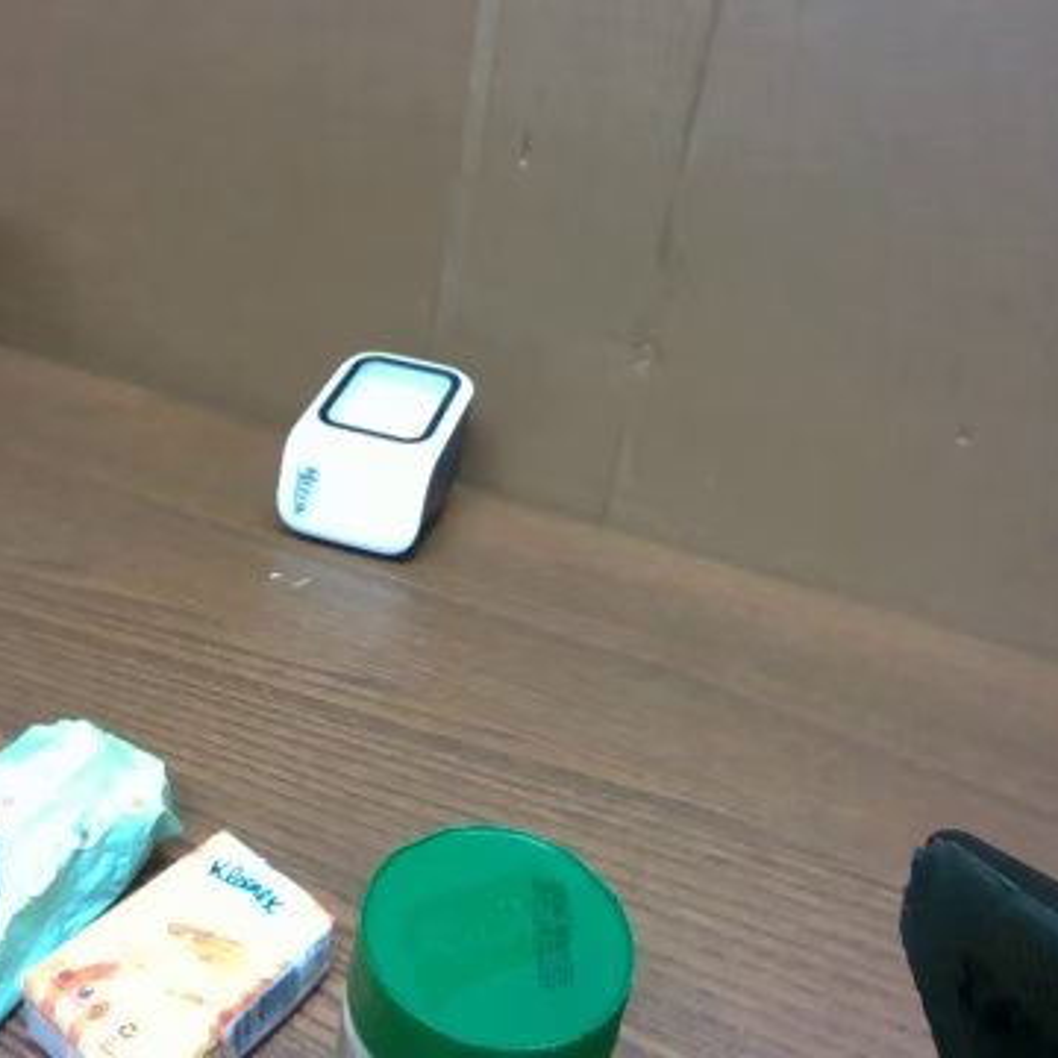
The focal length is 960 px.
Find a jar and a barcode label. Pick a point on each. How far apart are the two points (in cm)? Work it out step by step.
Jar: pixel (492, 956), depth ≈ 21.4 cm
Barcode label: pixel (268, 1009), depth ≈ 27.2 cm
Offset in the image plane ≈ 7.4 cm
Depth offset = 27.2 - 21.4 = 5.8 cm
Straight-line distance = √(offset in the image plane² + depth offset²) = √(7.4² + 5.8²) = 9.4 cm
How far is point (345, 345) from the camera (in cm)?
70.0
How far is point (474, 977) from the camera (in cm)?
20.9
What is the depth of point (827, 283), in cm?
54.8
